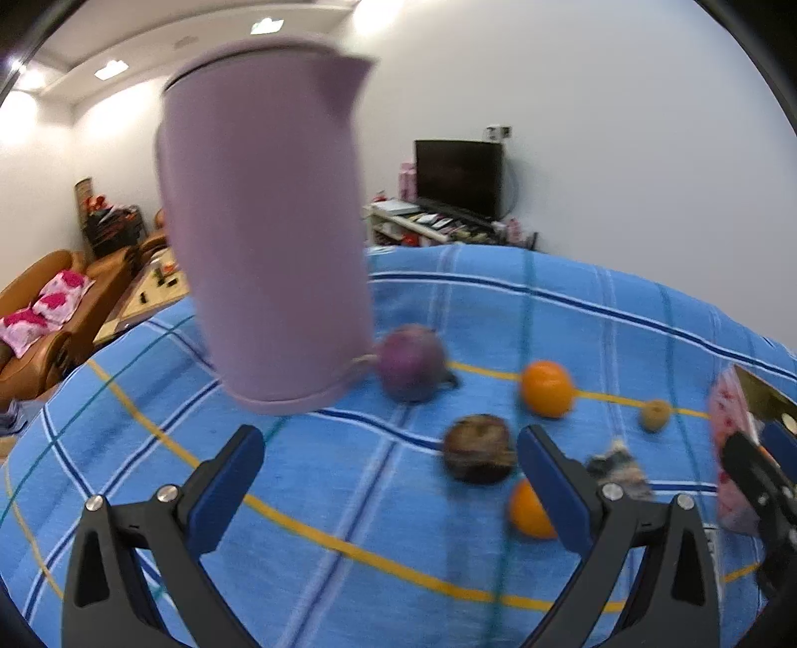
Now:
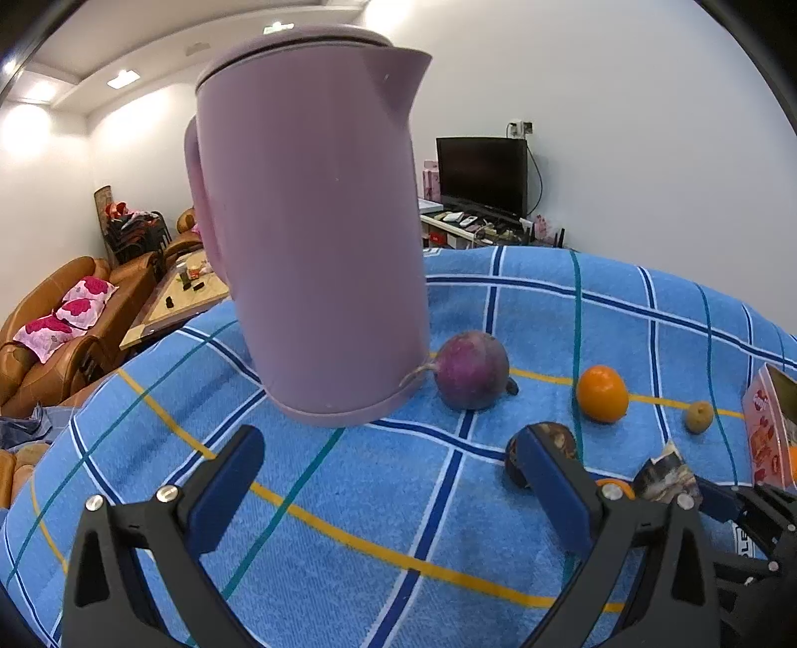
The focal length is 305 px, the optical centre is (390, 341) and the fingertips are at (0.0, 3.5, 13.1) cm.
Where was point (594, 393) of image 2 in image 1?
[537, 387]
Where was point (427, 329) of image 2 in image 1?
[370, 323]
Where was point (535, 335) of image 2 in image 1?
[483, 331]
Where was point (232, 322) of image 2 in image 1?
[192, 315]
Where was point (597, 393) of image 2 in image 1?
[539, 388]
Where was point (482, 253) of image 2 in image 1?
[436, 252]
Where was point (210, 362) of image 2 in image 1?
[171, 352]
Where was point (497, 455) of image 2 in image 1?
[433, 445]
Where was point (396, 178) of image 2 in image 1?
[338, 181]
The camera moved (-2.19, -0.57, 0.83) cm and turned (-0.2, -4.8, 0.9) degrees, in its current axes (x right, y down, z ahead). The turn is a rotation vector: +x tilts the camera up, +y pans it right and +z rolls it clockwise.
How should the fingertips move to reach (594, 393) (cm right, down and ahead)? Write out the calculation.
Match in image 1: (537, 387)
Lens distortion: too large to triangulate
Depth by eye ≈ 16.3 cm
Right of the camera ≈ 13.2 cm
Down from the camera ≈ 3.4 cm
From the fingertips = (right, down, depth) − fingertips = (13.2, 3.4, 16.3) − (0.0, 3.5, 13.1) = (13.2, -0.1, 3.2) cm
Would the fingertips close on that exact spot? no
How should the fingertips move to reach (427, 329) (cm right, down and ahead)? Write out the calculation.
Match in image 1: (370, 323)
Lens distortion: small
Corrected for the turn = (370, 323) rotated by (0.2, 4.8, -0.9) degrees = (395, 322)
Disparity in x = 395 − 427 = -32 px
Pixels from centre = 395 − 390 = 5 px
Depth = (focal length × move right − pixels from centre × move ahead) ÷ disparity = (305 × (-2.19) − 5 × 0.83) ÷ (-32) = (-667.95 − 4.15) ÷ (-32) = -672.1 ÷ (-32) = 21.0 cm
Right of the camera = (x − centre x) × depth ÷ focal length = (427 − 390) × 21.0 ÷ 305 = 2.5 cm
Down from the camera = (y − centre y) × depth ÷ focal length = (329 − 341) × 21.0 ÷ 305 = -0.8 cm
From the fingertips = (right, down, depth) − fingertips = (2.5, -0.8, 21.0) − (0.0, 3.5, 13.1) = (2.5, -4.3, 7.9) cm
Would the fingertips close on that exact spot? no
